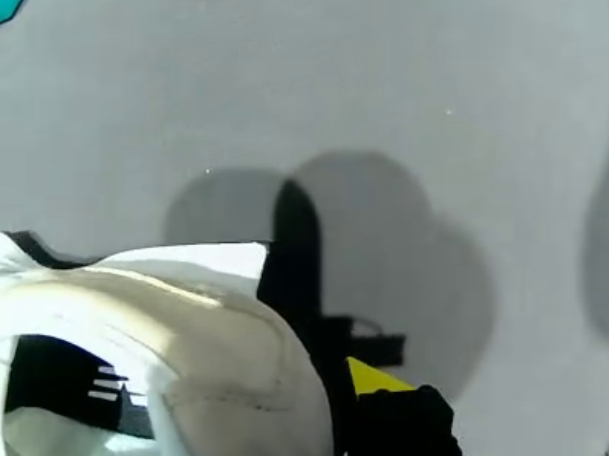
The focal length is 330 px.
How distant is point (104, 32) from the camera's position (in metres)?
0.14

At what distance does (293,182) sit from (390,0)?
0.12m

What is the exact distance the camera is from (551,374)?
13.9cm

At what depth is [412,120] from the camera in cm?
14.2

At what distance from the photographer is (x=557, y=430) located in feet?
0.45

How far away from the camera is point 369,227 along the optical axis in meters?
0.14

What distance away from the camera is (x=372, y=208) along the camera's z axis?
14.2 cm

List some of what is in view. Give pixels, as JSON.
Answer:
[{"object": "shoe", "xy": [222, 383]}]

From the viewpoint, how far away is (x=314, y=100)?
14.3 centimetres

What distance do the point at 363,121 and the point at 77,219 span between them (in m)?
0.16

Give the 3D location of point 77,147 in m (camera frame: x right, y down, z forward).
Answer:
(-0.127, -0.046, 0.144)

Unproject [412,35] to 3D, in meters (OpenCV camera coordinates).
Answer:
(0.054, -0.103, 0.143)

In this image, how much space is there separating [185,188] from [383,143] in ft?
0.31

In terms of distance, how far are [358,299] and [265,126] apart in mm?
89

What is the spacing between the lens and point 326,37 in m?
0.14
